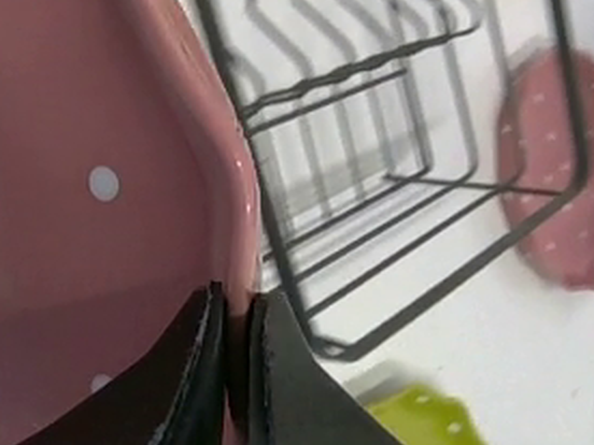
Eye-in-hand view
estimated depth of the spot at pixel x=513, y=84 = 63 centimetres
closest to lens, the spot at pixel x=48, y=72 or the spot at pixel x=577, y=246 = the spot at pixel x=48, y=72
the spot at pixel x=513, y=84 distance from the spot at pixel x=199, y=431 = 59 centimetres
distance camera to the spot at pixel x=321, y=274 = 47 centimetres
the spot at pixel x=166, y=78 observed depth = 14 centimetres
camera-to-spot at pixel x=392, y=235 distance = 52 centimetres
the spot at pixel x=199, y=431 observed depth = 9 centimetres
